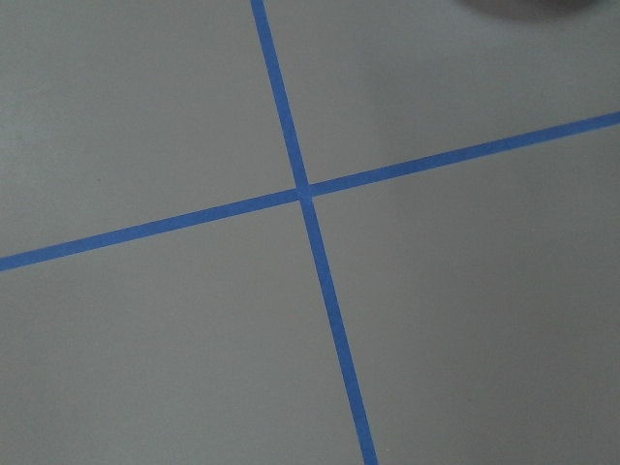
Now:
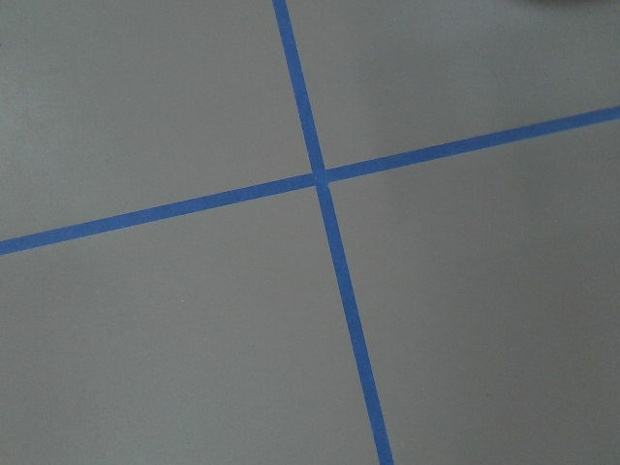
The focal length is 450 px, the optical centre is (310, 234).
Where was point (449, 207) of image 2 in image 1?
[427, 219]
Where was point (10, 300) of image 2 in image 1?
[7, 316]
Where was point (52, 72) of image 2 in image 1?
[45, 95]
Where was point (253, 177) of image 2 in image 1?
[239, 193]
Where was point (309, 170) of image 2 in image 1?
[293, 186]
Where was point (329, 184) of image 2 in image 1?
[313, 198]
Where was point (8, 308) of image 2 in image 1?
[5, 323]
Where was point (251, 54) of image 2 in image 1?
[236, 75]
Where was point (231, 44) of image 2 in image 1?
[216, 65]
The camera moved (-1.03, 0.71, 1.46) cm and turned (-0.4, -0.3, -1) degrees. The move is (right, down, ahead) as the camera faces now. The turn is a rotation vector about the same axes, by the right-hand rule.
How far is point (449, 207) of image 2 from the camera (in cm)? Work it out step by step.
In image 1: (427, 219)
Lens distortion: small
With the camera's turn undone = (427, 219) rotated by (0.4, 0.3, 1) degrees = (430, 218)
Parallax in x = 430 - 449 = -19 px
Pixels from centre = 430 - 310 = 120 px
Depth = (focal length · move right - pixels from centre · move ahead) / parallax = (450 · (-1.03) - 120 · 1.46) / (-19) = (-463.5 - 175.2) / (-19) = -638.7 / (-19) = 33.6 cm
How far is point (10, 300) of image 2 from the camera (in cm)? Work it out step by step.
In image 1: (7, 316)
Lens distortion: small
With the camera's turn undone = (7, 316) rotated by (0.4, 0.3, 1) degrees = (9, 307)
Parallax in y = 307 - 300 = 7 px, too small to triangulate
Depth by eye ≈ 33.1 cm
